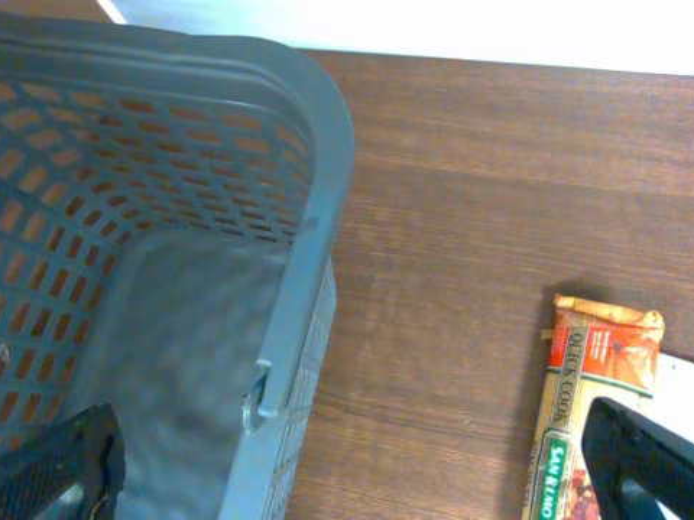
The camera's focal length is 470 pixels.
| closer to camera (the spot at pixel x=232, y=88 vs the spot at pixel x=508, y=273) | The spot at pixel x=232, y=88 |
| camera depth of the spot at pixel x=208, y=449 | 16.8 inches |
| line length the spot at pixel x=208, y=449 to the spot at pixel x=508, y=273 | 13.1 inches |
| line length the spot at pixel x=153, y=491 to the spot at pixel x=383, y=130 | 17.1 inches |
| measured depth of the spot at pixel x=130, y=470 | 16.9 inches |
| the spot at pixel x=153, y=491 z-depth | 16.6 inches |
